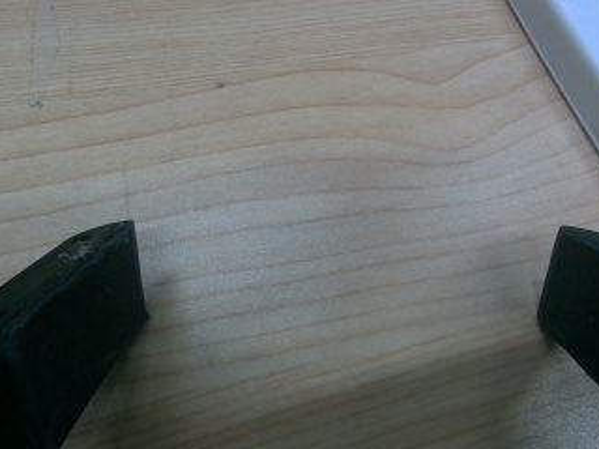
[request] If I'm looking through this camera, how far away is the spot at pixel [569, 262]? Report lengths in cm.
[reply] 7.7 cm.
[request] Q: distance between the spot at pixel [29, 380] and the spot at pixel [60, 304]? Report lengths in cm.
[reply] 1.1 cm.
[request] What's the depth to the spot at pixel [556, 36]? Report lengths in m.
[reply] 0.129 m.
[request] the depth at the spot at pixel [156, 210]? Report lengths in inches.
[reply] 4.2 in.
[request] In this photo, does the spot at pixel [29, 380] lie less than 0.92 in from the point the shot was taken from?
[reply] No.
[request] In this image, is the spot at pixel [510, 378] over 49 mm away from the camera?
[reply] Yes.
